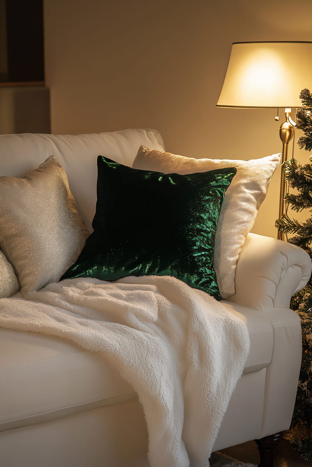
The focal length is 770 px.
Give the 3D distance separating the brass lamp pole seen at column 285, row 140 and the shimmering white throw pillow seen at column 232, row 204. Report lengths in m.

0.48 m.

Give the 3D distance separating the spot at pixel column 294, row 89 and the spot at pixel column 224, row 198. Report lengths in m.

0.48 m.

Give the 3D distance separating the spot at pixel column 311, row 377 and the spot at pixel column 167, row 84. Report lengths in m.

1.62 m.

whether the spot at pixel column 167, row 84 is farther from the viewer than the spot at pixel column 224, row 198
Reply YES or NO.

YES.

How far back from the lens is the shimmering white throw pillow seen at column 232, row 204 (m)?

2.43 m.

What's the camera's distance to the spot at pixel column 294, row 89 (m)?

2.61 m.

Distance of the brass lamp pole seen at column 285, row 140 from the lens (m)?

2.77 m.

distance from camera to the spot at pixel column 311, row 377 (m)?

2.42 m.

